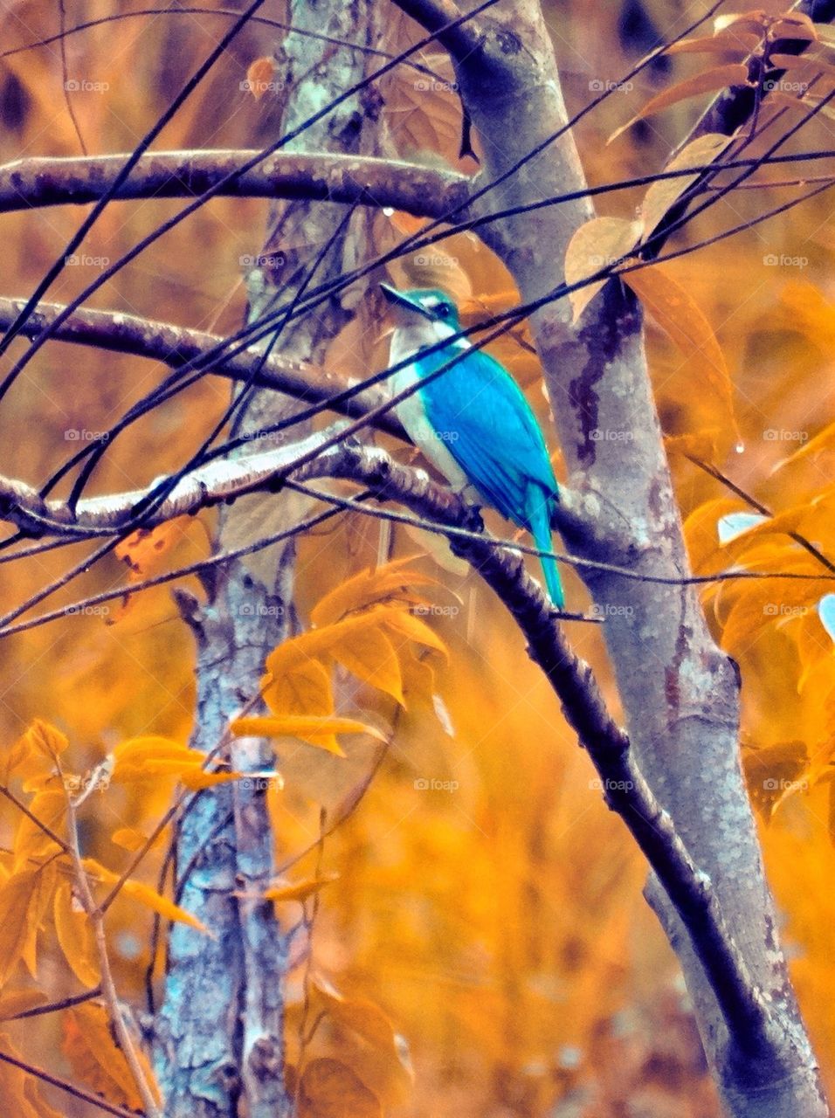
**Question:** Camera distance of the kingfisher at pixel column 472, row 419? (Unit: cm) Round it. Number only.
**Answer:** 123

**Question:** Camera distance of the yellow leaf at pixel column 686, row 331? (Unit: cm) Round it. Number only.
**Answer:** 94

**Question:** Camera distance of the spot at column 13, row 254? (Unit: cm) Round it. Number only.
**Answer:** 143

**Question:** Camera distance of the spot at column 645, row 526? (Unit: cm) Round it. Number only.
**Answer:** 101

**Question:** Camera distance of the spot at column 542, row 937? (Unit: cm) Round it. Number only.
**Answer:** 118

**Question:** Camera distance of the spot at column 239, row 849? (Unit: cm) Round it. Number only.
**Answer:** 106

